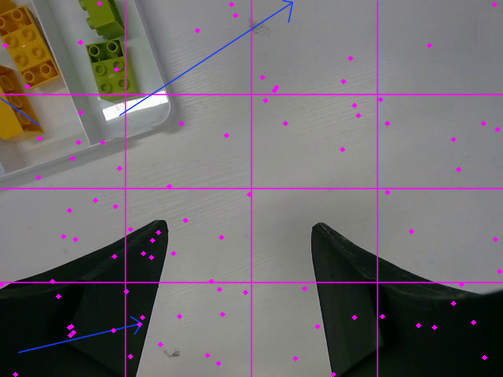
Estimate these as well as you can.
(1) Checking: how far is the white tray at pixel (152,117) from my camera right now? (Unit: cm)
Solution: 29.8
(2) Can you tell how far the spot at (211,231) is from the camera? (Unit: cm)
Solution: 32.1
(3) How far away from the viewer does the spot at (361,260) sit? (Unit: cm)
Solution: 9.5
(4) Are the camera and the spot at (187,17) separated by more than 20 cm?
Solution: yes
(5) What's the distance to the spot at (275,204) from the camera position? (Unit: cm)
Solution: 32.1
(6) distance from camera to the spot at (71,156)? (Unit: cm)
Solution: 28.8
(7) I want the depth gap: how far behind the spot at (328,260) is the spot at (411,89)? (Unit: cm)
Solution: 19.4
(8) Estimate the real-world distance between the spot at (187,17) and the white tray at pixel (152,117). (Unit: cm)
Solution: 10.0
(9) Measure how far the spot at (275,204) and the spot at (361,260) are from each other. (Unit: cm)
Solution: 22.6
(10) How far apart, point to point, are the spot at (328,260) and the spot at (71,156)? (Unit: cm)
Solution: 26.8
